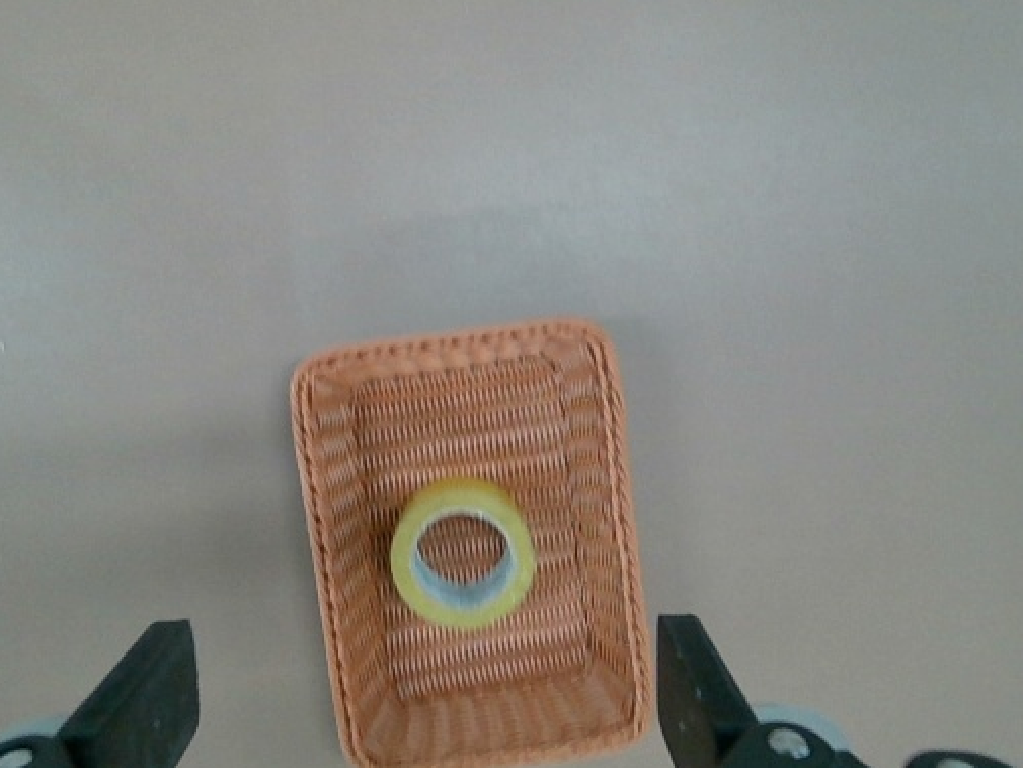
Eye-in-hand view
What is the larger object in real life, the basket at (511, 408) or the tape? The basket.
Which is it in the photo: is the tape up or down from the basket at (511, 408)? Down.
